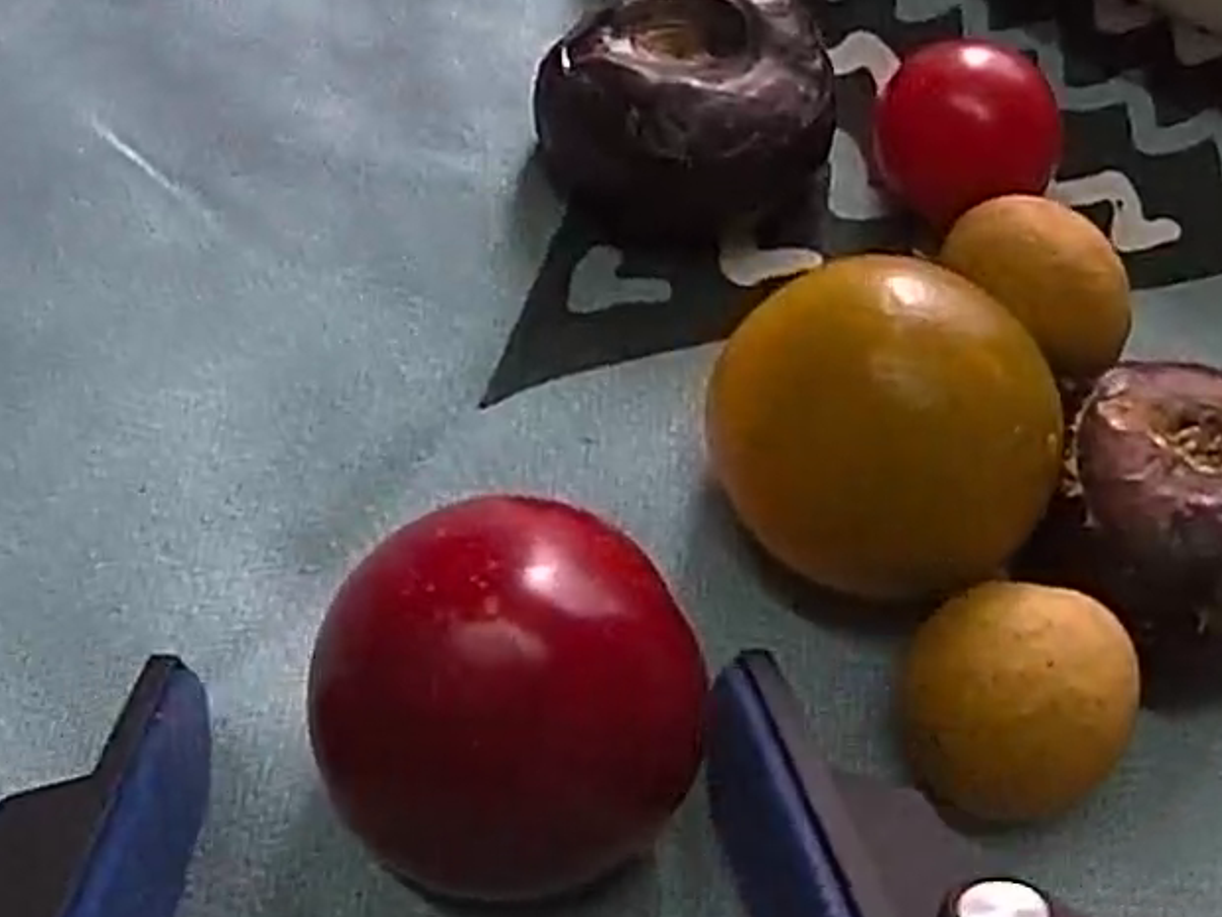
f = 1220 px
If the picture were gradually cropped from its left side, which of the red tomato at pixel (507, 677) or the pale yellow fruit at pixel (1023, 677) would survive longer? The pale yellow fruit
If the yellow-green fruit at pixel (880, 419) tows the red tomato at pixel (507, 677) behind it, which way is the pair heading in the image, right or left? Right
